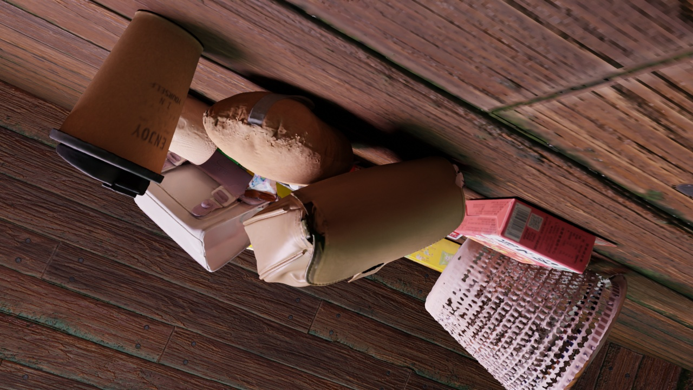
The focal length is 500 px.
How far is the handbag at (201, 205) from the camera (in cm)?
74.1
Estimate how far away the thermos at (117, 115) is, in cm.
42.2
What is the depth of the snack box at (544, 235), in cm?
55.1
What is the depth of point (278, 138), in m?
0.500
